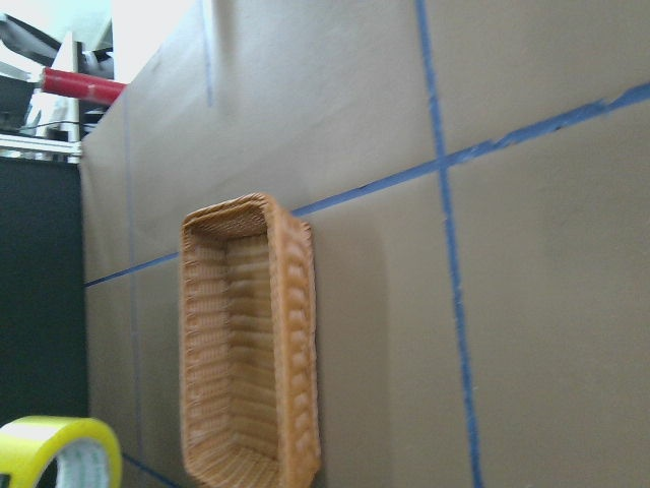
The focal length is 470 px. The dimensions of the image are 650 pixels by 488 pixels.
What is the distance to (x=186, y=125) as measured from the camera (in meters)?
0.706

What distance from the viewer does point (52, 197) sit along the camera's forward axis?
1051 millimetres

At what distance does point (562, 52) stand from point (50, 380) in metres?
1.087

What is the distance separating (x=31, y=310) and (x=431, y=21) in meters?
0.986

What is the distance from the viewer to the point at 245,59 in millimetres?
592

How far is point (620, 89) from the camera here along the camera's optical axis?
289 mm

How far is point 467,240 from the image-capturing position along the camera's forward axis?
363mm

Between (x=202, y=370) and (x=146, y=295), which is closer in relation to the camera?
(x=202, y=370)

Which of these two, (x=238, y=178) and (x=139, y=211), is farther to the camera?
(x=139, y=211)

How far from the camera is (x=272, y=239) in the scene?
43.4 centimetres

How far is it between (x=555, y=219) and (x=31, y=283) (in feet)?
3.426

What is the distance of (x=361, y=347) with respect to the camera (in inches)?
17.41

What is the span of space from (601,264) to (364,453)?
270mm

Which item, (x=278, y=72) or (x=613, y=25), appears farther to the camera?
(x=278, y=72)

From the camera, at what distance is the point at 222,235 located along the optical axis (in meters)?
0.562

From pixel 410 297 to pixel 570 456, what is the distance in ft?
0.522

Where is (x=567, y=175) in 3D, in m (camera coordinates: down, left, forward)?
(-0.044, -0.160, 0.311)

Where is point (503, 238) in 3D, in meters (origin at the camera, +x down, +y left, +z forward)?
(-0.003, -0.129, 0.342)

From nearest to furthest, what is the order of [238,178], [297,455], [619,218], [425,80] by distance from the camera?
[619,218], [425,80], [297,455], [238,178]

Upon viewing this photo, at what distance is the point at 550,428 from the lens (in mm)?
316

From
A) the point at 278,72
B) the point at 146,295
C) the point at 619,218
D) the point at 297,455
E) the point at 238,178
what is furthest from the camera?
the point at 146,295

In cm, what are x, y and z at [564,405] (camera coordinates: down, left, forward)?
(10.8, -15.7, 31.0)

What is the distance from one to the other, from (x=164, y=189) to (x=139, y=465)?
47.9 centimetres
